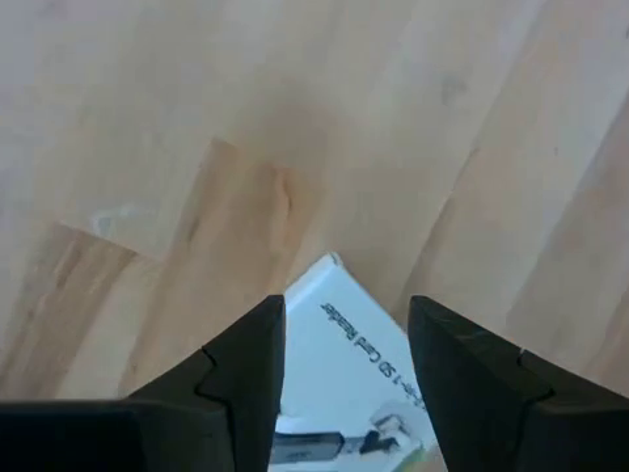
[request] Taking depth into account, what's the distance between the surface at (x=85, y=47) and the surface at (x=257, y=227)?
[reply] 9.8 centimetres
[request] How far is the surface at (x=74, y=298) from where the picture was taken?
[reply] 18.1 centimetres
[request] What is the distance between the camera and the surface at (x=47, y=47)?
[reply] 16.2 centimetres
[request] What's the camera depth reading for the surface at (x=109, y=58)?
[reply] 16.7 centimetres
